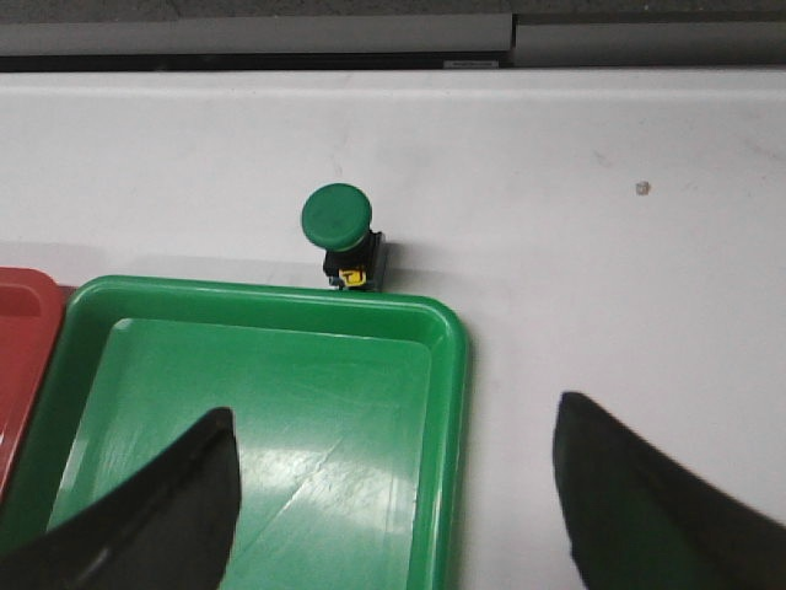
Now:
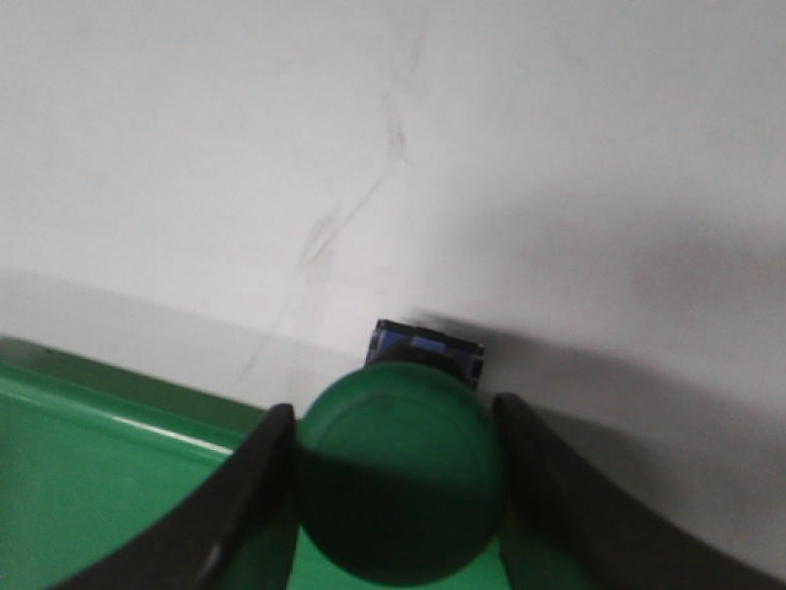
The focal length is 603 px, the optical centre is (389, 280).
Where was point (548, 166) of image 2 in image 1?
[405, 172]
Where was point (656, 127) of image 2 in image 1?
[448, 151]
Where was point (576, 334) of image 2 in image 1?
[427, 237]
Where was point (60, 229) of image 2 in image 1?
[172, 232]
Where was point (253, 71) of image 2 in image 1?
[269, 154]
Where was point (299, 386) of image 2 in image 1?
[296, 282]
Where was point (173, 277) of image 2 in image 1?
[231, 243]
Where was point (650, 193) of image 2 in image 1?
[449, 176]
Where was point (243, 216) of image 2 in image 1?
[266, 212]
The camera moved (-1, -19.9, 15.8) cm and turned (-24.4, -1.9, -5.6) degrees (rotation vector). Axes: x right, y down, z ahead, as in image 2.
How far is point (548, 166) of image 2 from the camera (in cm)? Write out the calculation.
Same point in image 1: (405, 172)
Lens distortion: small
Without the rotation = (405, 172) rotated by (24.4, 1.9, 5.6) degrees = (457, -132)
Shift in y = -132 - 166 = -298 px
Pixels from centre = -132 - 280 = -412 px
Depth = (focal length * move down - pixels from centre * move ahead) / shift = (603 * (-19.9) - (-412) * 15.8) / (-298) = (-11999.7 - (-6509.6)) / (-298) = -5490.1 / (-298) = 18.4 cm
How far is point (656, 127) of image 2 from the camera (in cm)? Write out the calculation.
Same point in image 1: (448, 151)
Lens distortion: small
Without the rotation = (448, 151) rotated by (24.4, 1.9, 5.6) degrees = (513, -157)
Shift in y = -157 - 127 = -284 px
Pixels from centre = -157 - 280 = -437 px
Depth = (focal length * move down - pixels from centre * move ahead) / shift = (603 * (-19.9) - (-437) * 15.8) / (-284) = (-11999.7 - (-6904.6)) / (-284) = -5095.1 / (-284) = 17.9 cm
